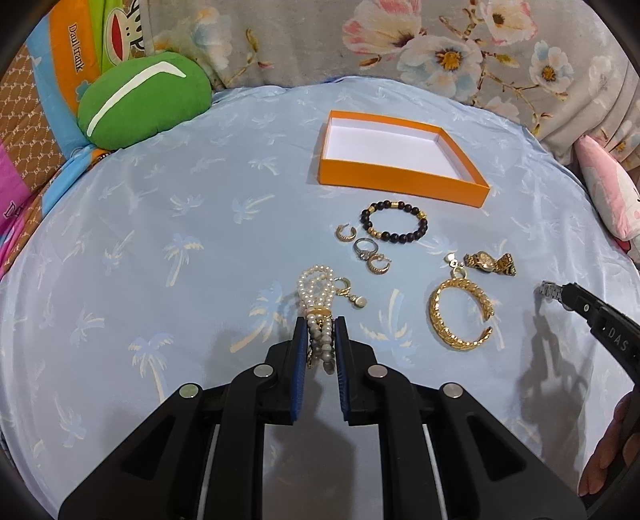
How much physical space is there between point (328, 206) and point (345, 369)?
0.615 ft

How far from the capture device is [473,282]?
0.177 meters

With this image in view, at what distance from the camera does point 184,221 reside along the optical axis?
0.221 meters

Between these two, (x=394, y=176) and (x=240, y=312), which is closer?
(x=240, y=312)

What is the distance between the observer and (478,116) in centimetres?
44.4

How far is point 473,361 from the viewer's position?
0.463ft

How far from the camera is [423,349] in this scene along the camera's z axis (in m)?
0.150

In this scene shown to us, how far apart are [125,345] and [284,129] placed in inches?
15.15

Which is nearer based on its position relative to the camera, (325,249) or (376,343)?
(376,343)

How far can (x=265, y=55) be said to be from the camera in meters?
0.437

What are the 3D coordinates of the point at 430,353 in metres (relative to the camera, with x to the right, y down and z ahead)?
(0.075, 0.064, 0.147)

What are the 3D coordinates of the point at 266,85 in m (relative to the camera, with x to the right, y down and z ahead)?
(-0.138, -0.445, 0.504)

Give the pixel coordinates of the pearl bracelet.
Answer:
(318, 304)

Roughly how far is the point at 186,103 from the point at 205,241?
466 mm

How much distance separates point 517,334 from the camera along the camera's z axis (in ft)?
0.497

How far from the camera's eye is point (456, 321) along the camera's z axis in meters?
0.162

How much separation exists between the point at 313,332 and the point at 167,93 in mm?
613

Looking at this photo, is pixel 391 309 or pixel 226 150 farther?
pixel 226 150
